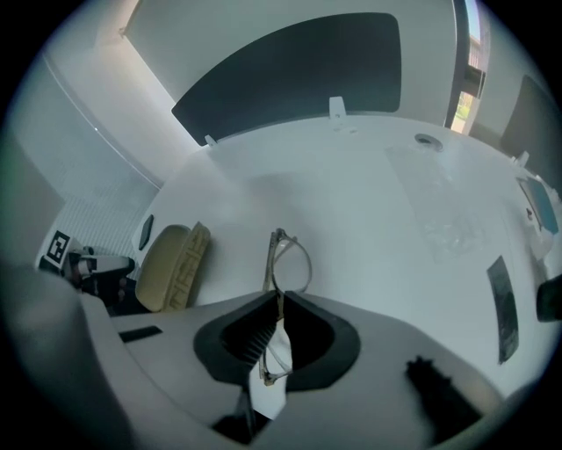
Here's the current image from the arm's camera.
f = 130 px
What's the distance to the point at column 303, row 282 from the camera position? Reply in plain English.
The depth of the point at column 303, row 282 is 135 mm.
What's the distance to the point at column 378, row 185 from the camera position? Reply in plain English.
The depth of the point at column 378, row 185 is 158 mm.
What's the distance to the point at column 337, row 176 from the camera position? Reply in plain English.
The depth of the point at column 337, row 176 is 190 mm.
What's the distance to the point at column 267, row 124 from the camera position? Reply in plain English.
The depth of the point at column 267, row 124 is 382 mm.
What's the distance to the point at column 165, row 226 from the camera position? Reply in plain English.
The depth of the point at column 165, row 226 is 324 mm.
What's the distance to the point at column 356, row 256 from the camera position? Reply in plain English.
The depth of the point at column 356, row 256 is 130 mm.
